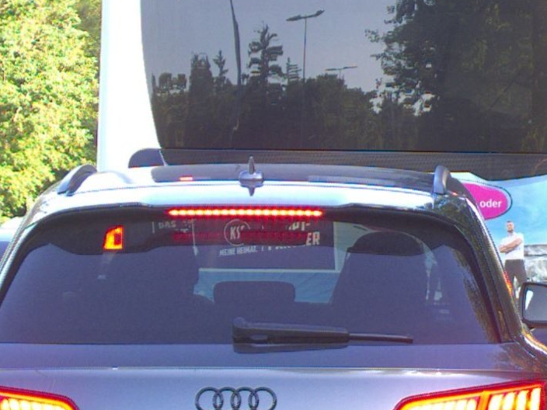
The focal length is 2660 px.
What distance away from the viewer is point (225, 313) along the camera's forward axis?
6638 mm

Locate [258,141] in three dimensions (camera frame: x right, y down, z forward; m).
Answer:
(-0.07, -0.29, 12.36)

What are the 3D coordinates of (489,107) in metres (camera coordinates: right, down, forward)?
(1.00, -0.45, 12.35)

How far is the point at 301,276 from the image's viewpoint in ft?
21.8

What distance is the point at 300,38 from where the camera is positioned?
12334mm

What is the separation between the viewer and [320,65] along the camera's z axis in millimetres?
12355

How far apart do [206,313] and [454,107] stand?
231 inches

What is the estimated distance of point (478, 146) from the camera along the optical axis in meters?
12.3

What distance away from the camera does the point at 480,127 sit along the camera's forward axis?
12324 millimetres

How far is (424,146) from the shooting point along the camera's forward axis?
12361mm

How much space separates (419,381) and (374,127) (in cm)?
576

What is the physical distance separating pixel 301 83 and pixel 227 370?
19.1ft

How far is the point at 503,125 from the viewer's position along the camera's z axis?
12.3 metres

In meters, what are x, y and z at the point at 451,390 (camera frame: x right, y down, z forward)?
(0.44, 0.46, 6.54)

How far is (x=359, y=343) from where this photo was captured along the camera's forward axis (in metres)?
6.55
